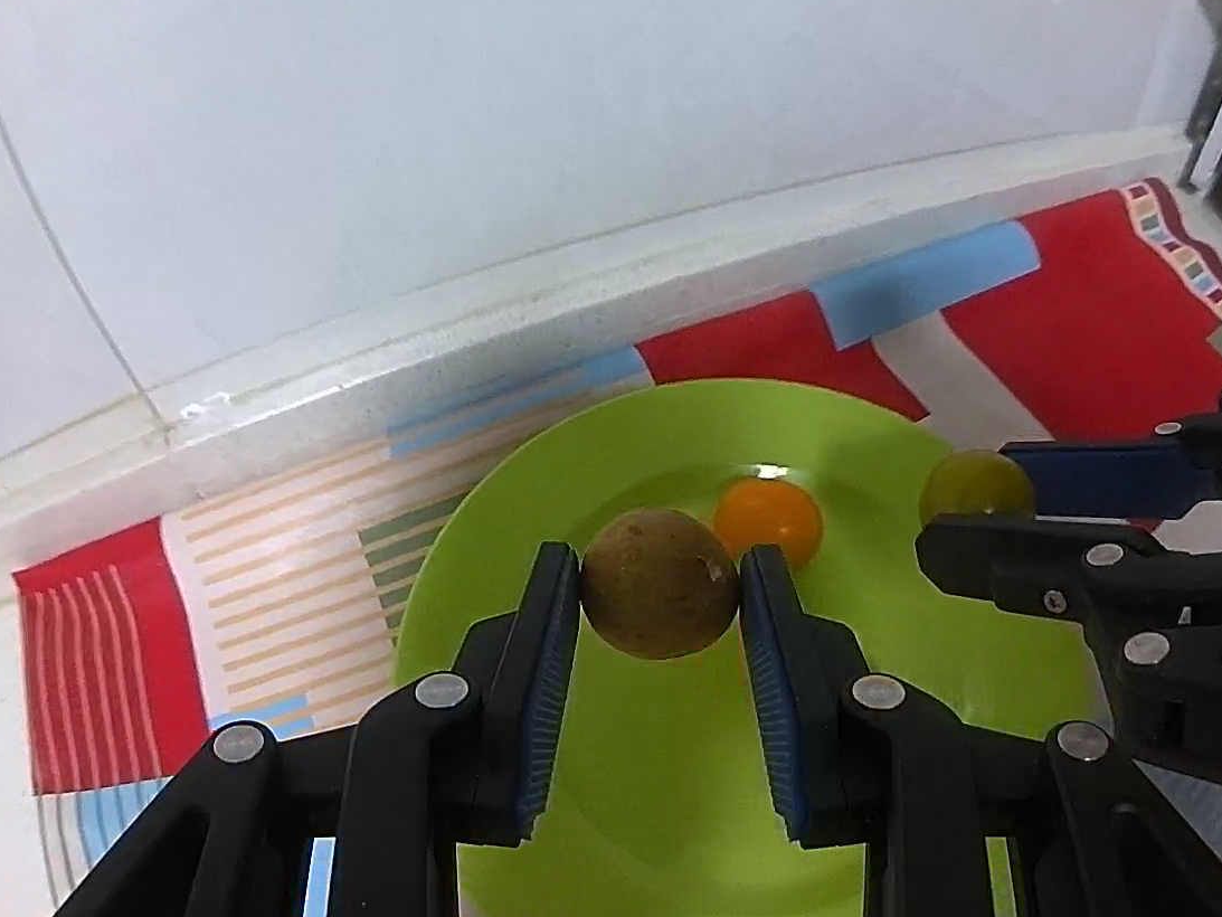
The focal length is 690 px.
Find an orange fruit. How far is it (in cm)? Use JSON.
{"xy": [766, 521], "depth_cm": 20.9}
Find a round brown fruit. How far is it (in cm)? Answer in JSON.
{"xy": [660, 582], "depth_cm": 10.4}
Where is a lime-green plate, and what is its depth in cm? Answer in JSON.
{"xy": [666, 915], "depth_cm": 14.4}
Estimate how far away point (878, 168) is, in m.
0.300
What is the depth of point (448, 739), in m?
0.070
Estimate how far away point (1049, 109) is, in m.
0.328
